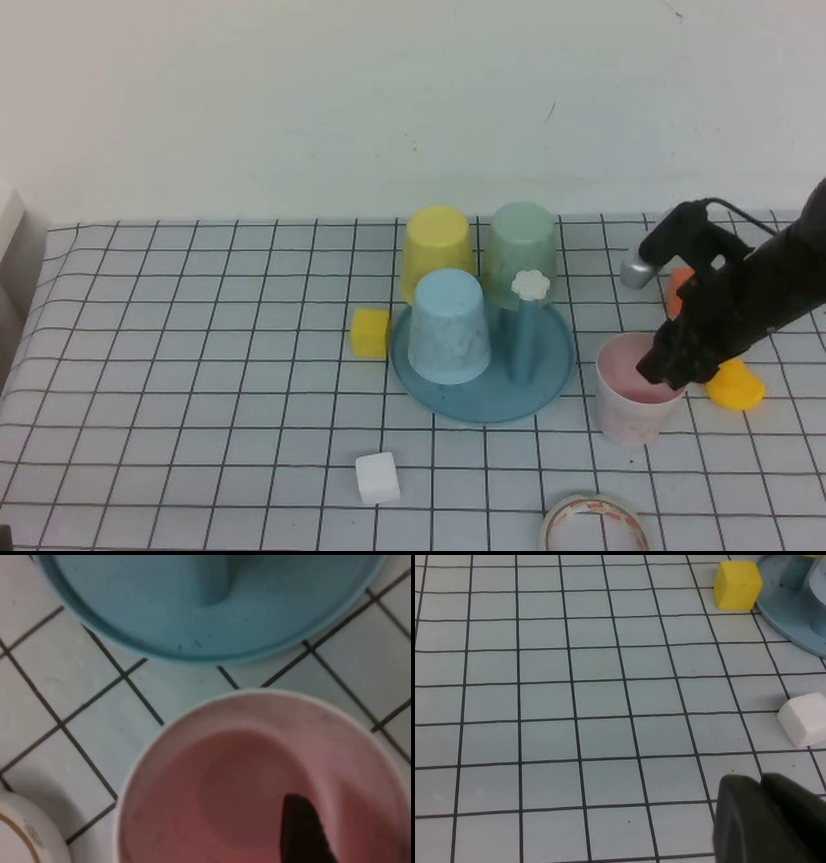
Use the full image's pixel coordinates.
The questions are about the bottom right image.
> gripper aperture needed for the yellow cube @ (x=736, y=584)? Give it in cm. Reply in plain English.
I'd estimate 5.4 centimetres.
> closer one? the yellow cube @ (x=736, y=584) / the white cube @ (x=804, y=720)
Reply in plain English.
That's the white cube.
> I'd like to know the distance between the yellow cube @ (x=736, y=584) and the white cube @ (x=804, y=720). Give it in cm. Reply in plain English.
About 17.2 centimetres apart.
